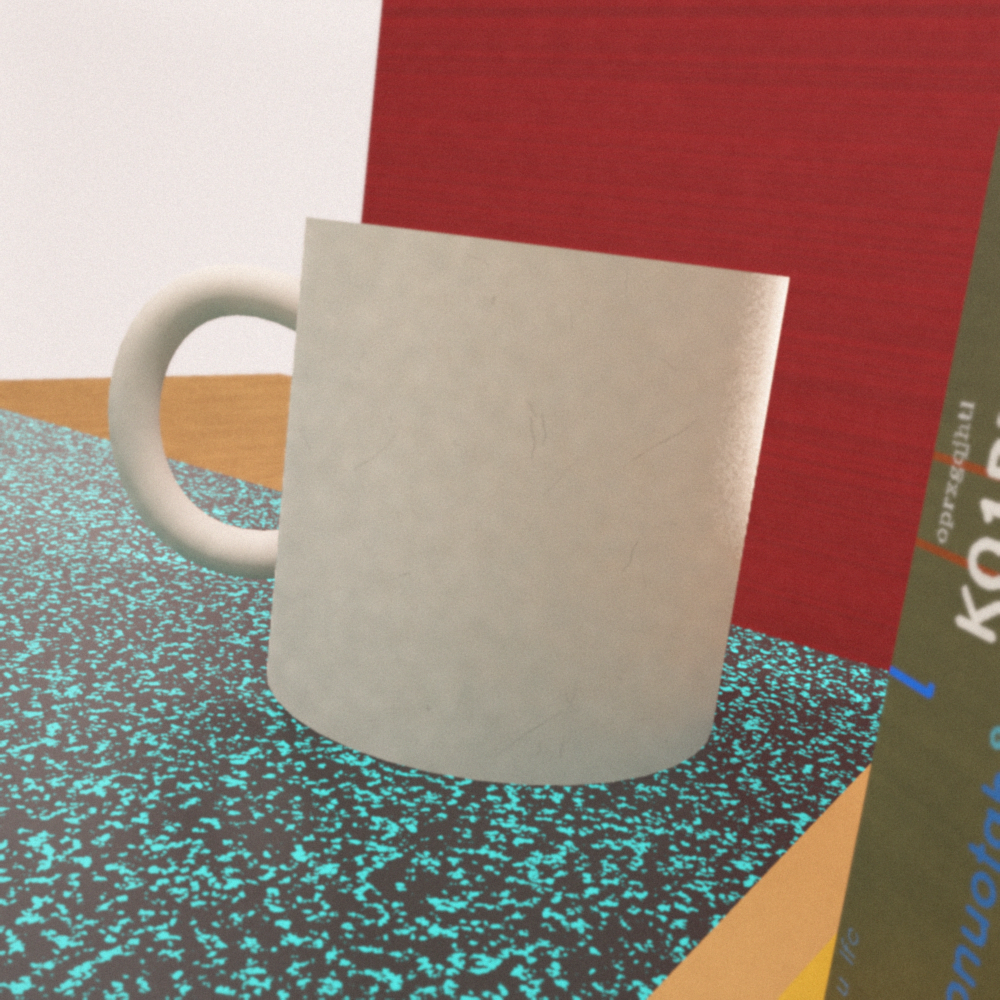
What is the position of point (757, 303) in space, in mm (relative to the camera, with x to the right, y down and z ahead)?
(43, -33, 201)

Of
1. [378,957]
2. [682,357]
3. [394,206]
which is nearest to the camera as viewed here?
[378,957]

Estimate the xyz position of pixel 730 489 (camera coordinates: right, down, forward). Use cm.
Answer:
(4.0, -0.2, 20.9)

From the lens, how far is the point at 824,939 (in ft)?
0.523

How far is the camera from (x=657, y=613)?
202 millimetres

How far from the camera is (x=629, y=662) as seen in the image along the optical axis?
0.202m

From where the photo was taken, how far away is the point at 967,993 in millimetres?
111

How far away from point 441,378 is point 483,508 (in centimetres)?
2.2

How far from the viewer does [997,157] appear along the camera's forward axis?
0.372 ft

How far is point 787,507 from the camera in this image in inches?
22.99

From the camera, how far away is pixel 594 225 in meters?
0.628

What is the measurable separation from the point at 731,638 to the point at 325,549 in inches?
5.05

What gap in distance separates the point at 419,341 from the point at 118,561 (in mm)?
141

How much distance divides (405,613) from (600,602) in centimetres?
3.2

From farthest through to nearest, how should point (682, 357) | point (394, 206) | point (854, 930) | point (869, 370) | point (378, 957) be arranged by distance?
1. point (394, 206)
2. point (869, 370)
3. point (682, 357)
4. point (378, 957)
5. point (854, 930)

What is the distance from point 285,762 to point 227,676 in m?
0.039

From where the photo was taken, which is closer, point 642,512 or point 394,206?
point 642,512

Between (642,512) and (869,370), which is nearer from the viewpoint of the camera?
(642,512)

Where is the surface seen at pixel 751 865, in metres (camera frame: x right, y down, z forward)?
(0.039, 0.056, 0.183)

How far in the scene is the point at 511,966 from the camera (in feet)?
0.492

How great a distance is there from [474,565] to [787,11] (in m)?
0.458

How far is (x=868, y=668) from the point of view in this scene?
28.6 centimetres

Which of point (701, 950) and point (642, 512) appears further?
point (642, 512)
